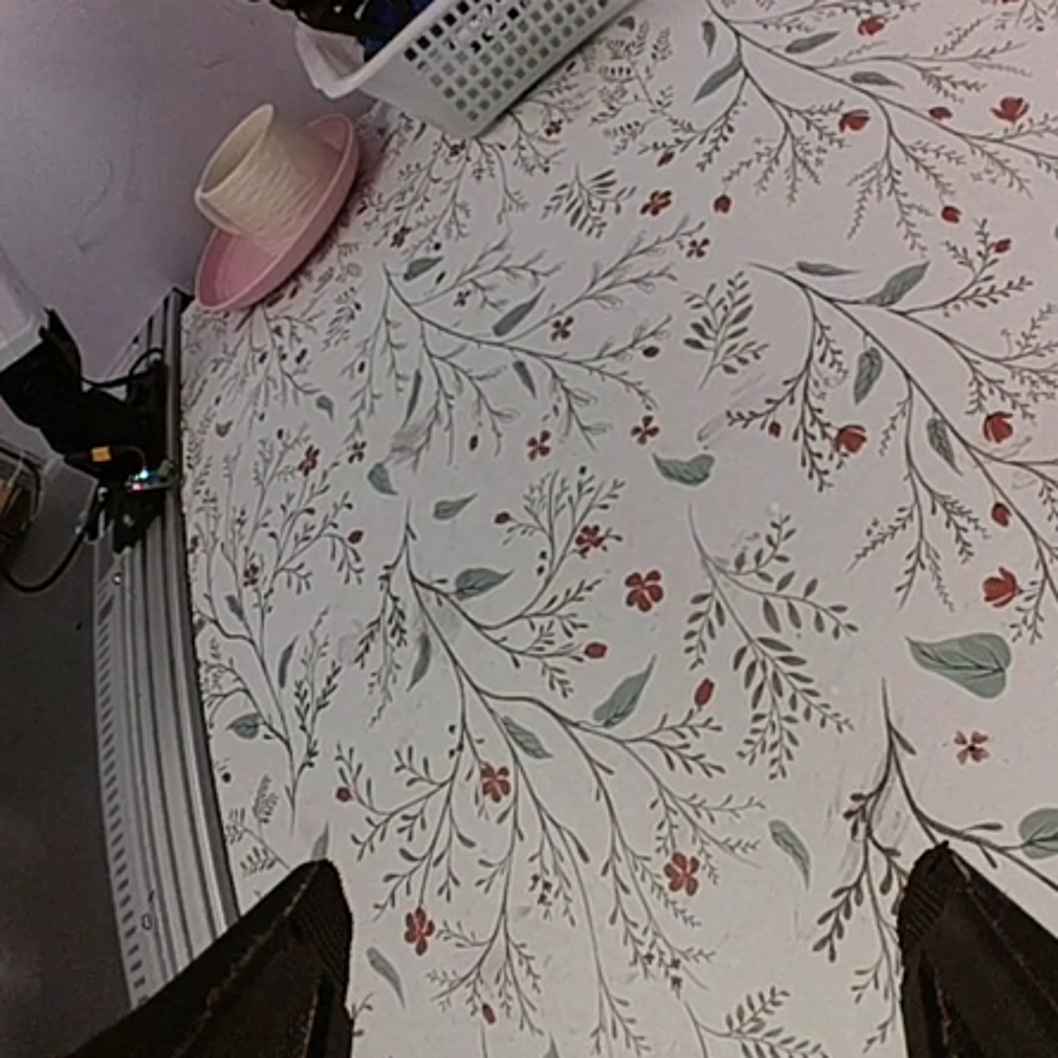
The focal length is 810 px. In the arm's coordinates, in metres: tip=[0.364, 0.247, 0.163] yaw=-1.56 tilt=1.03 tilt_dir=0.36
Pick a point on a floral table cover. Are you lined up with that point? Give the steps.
Floral table cover: at (766, 471)
Going straight down, the gripper lands at: (892, 876)
Gap right in the picture ~ -0.027 m
Gap up in the picture ~ 0.145 m
Picture right, in the arm's axes = (cos(yaw), sin(yaw)) = (cos(-1.56), sin(-1.56)) = (0.011, -1.000)
Picture up, in the arm's axes = (-sin(yaw), cos(yaw)) = (1.000, 0.011)
Move = gap right * picture right + gap up * picture up = -0.027 * (0.011, -1.000) + 0.145 * (1.000, 0.011) = (0.145, 0.029) m
Goal = tip + move = (0.364, 0.247) + (0.145, 0.029) = (0.509, 0.276) m
Length of the move = sqrt(0.145**2 + 0.029**2) = 0.148 m
Lined up (within 0.02 m)? 0.148 >= 0.02, so no
